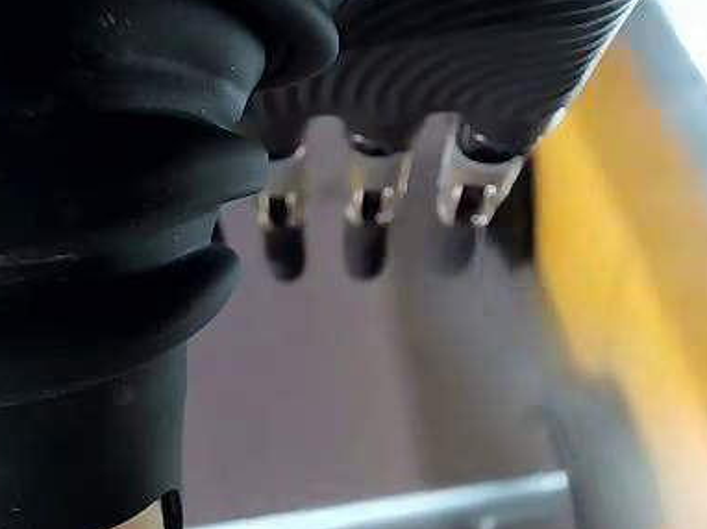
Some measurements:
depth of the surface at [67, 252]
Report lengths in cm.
5.2 cm.

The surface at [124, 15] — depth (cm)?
5.3 cm.

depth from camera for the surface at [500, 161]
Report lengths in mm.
152 mm.

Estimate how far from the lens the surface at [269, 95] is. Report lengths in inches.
4.1 in.

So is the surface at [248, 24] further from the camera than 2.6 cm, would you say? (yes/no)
Yes.

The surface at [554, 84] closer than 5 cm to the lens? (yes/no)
No.

